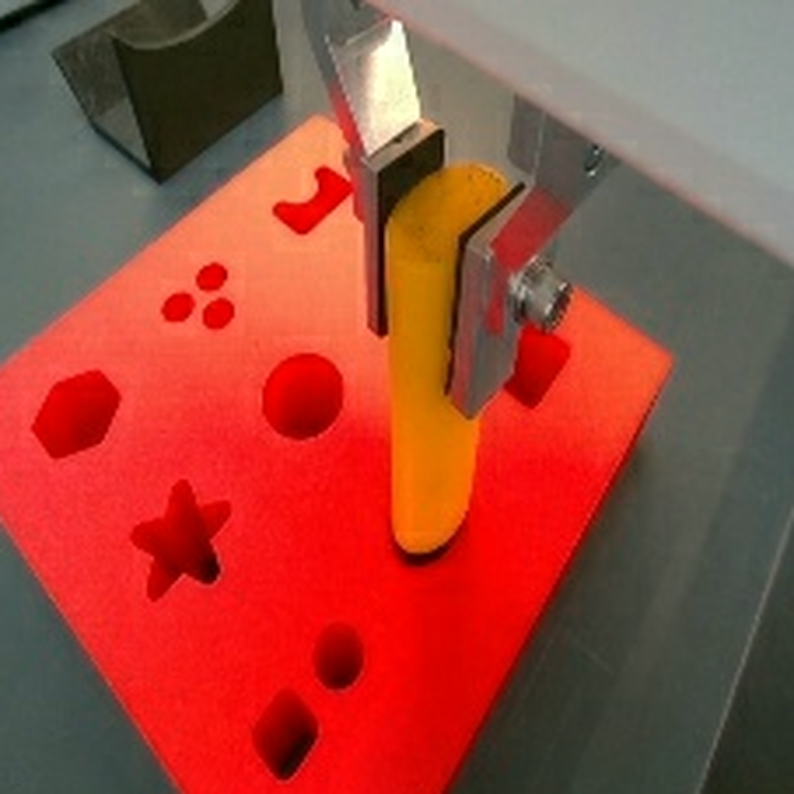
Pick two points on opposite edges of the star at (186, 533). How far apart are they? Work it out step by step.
Physical size: about 3.1 cm
Opposite edges: (141, 548), (221, 523)
Apparent size = sqrt((221 - 141)^2 + (548 - 523)^2) = 84 px
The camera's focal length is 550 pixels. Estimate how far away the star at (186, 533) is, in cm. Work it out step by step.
Depth = focal length * physical size / apparent size = 550 * 3.1 / 84 = 20.3 cm
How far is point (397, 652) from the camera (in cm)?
18.8
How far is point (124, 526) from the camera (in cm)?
20.7
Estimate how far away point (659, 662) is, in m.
0.237
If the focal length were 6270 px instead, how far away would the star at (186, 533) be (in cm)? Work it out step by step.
Depth = focal length * physical size / apparent size = 6270 * 3.1 / 84 = 231.4 cm
